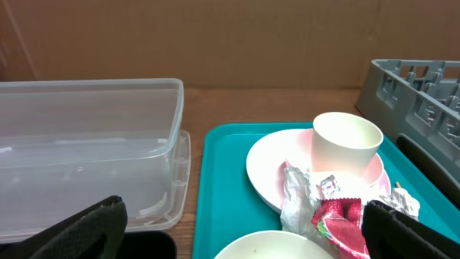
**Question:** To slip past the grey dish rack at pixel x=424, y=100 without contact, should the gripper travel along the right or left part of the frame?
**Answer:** Left.

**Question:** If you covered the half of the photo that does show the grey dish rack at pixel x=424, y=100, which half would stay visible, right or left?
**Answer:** Left.

